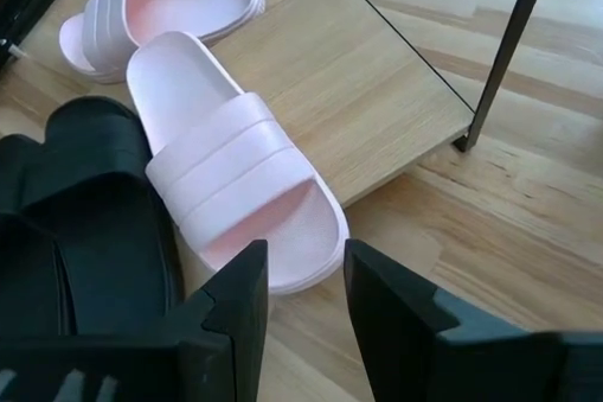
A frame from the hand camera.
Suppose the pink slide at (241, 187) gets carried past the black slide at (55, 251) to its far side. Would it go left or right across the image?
Left.
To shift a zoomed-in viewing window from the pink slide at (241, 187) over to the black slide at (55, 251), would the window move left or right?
Left.
